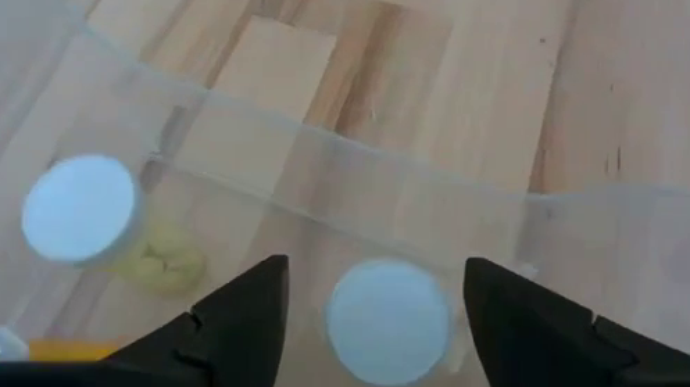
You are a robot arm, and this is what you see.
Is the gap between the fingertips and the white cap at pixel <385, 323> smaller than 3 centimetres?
Yes
